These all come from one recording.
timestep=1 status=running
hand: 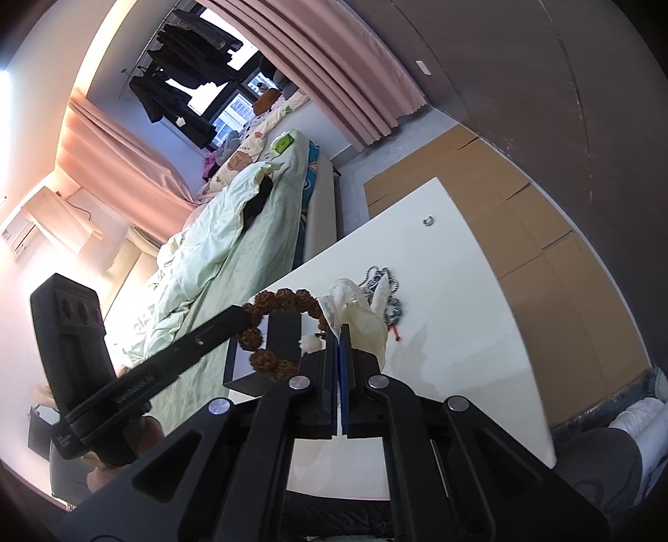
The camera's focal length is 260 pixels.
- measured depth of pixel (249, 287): 0.60 m
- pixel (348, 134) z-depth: 1.54 m
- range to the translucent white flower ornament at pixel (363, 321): 0.14 m
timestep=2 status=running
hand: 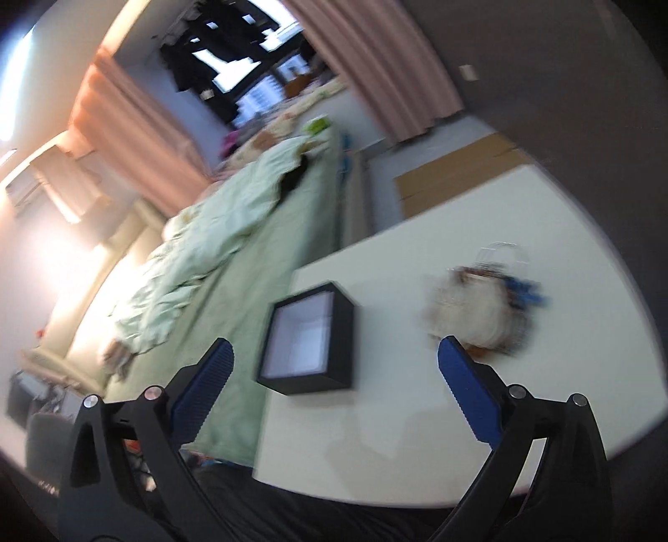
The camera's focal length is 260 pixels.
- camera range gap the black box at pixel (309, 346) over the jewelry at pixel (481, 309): 0.12 m
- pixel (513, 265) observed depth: 0.23 m
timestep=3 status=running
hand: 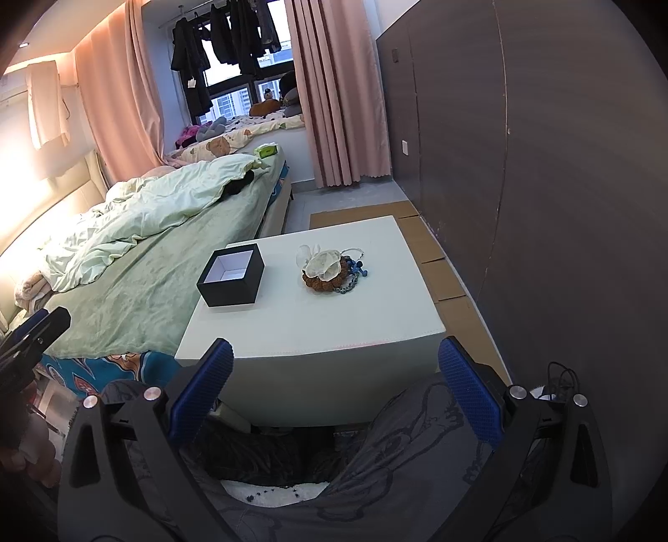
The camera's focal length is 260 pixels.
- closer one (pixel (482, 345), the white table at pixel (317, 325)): the white table at pixel (317, 325)
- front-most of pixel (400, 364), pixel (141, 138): pixel (400, 364)
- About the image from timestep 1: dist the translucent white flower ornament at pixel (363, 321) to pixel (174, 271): 1.42 m
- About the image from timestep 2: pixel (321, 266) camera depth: 0.44 m
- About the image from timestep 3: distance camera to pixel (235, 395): 0.44 m
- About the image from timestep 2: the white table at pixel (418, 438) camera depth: 0.18 m
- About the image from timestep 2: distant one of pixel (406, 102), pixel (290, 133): pixel (290, 133)
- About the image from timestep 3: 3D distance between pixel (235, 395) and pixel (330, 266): 0.32 m
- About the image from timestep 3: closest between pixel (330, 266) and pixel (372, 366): pixel (372, 366)
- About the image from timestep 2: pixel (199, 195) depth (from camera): 2.00 m
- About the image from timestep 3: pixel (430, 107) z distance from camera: 0.95 m
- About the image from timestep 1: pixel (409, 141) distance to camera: 1.38 m
